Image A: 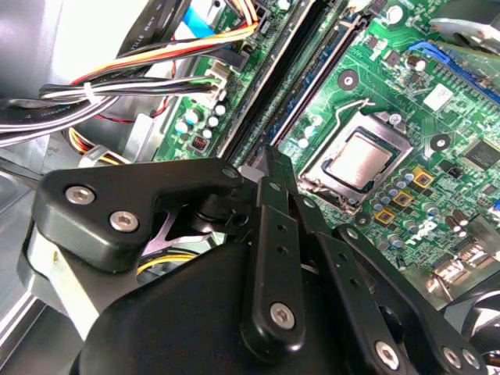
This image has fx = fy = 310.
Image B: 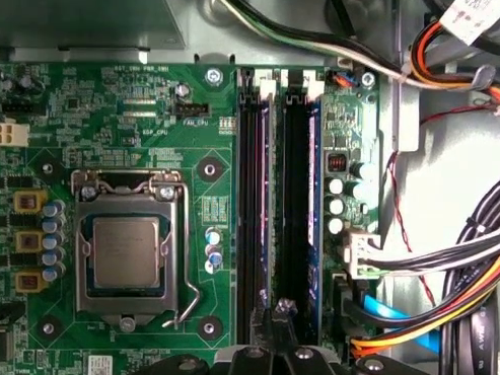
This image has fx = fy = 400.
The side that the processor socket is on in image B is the left.
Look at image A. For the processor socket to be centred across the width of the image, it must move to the left.
